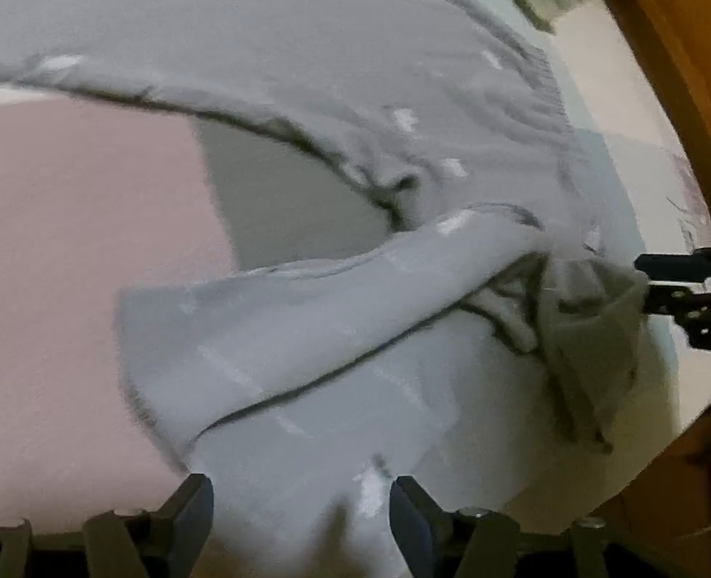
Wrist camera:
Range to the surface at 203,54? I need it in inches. 9.5
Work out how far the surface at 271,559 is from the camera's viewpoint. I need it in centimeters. 19.1
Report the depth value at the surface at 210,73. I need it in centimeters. 23.9
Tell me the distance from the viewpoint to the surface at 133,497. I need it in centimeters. 16.9
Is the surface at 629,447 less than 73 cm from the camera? yes
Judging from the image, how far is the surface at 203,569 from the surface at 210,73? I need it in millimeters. 217
